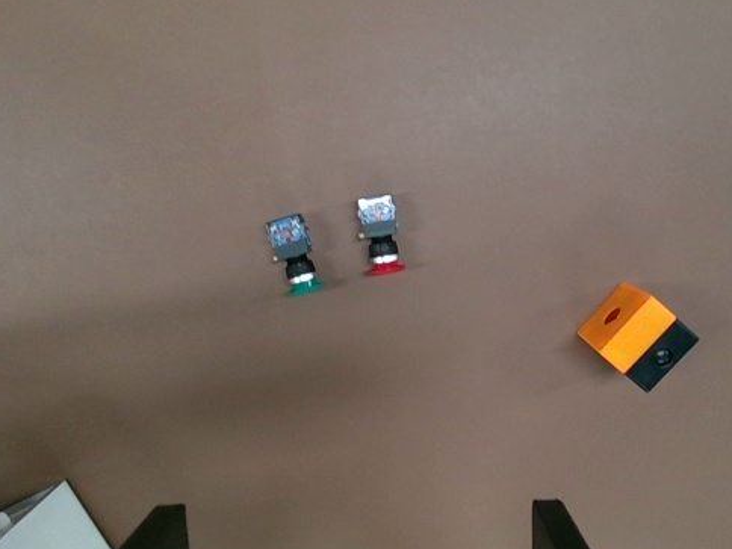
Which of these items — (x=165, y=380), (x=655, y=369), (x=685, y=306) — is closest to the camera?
(x=655, y=369)

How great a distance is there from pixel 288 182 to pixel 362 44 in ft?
0.494

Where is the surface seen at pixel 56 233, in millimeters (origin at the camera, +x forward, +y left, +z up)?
(621, 318, 42)

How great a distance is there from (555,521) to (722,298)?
0.572m

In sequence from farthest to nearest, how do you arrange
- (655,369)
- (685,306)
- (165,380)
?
(165,380), (685,306), (655,369)

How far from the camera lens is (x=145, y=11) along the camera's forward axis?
575mm

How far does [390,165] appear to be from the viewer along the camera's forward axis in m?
0.590

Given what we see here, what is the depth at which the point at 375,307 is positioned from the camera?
2.024 feet

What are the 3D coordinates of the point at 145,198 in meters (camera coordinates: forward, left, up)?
(0.609, 0.222, 0.076)

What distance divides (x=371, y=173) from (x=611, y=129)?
0.794 ft

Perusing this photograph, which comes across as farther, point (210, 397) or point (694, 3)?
point (210, 397)

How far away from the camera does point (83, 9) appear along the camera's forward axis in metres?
0.579

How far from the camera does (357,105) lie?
58.0 centimetres

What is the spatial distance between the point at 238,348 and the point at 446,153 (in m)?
0.299

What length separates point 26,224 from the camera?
621 millimetres

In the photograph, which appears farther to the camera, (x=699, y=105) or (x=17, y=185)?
(x=17, y=185)

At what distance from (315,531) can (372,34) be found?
0.541 metres

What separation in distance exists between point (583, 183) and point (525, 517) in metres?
0.380

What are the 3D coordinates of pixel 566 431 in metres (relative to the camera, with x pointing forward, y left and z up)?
(0.630, -0.222, -0.175)

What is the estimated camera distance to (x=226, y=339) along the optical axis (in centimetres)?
63.1

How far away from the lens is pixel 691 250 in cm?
58.6

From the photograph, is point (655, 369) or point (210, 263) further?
point (210, 263)

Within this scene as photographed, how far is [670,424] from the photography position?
2.040 feet
